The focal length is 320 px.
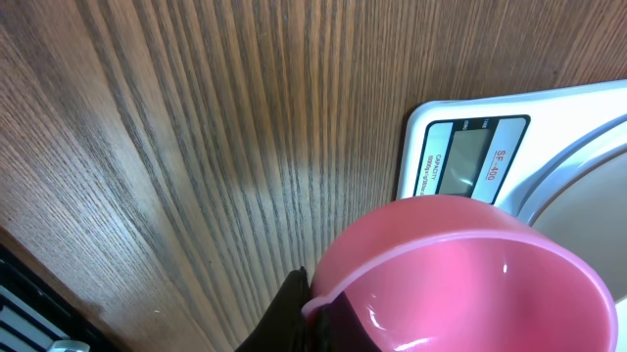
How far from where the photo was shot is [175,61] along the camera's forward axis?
148 mm

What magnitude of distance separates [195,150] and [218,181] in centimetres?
2.5

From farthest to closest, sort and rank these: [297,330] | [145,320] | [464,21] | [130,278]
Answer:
1. [145,320]
2. [130,278]
3. [464,21]
4. [297,330]

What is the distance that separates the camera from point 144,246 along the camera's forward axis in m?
0.22

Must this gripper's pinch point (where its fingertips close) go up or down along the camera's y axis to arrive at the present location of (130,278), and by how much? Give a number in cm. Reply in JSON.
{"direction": "down", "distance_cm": 4.4}

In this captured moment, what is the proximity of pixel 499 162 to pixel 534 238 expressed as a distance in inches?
5.25

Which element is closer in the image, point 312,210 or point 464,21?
point 464,21

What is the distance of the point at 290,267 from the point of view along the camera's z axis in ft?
0.85

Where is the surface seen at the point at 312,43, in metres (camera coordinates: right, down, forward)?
(-0.001, -0.063, 0.150)

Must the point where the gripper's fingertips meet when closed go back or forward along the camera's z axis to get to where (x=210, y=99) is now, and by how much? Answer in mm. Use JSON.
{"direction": "forward", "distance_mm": 66}

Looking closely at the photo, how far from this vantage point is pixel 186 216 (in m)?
0.21

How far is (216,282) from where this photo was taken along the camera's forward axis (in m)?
0.26

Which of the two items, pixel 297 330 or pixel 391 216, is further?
pixel 391 216

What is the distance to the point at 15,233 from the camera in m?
0.20

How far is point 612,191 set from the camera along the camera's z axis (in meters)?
0.19

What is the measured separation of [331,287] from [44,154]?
18.0cm

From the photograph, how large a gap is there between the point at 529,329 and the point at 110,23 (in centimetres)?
18.8

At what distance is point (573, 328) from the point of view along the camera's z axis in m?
0.08

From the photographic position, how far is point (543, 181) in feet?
0.63

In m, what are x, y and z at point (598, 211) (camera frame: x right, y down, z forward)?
(0.180, 0.022, 0.199)

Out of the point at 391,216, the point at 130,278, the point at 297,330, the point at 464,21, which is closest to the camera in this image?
the point at 297,330

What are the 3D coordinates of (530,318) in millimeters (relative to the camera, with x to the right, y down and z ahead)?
(60, 39, 87)

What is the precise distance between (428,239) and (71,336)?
0.31m

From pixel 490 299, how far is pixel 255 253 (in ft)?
0.58

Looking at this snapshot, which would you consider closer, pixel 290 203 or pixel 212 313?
pixel 290 203

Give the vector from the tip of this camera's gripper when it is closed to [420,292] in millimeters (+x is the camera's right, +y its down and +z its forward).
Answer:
(37, 5, 11)

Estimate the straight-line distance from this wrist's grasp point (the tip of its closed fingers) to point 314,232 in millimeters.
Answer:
142
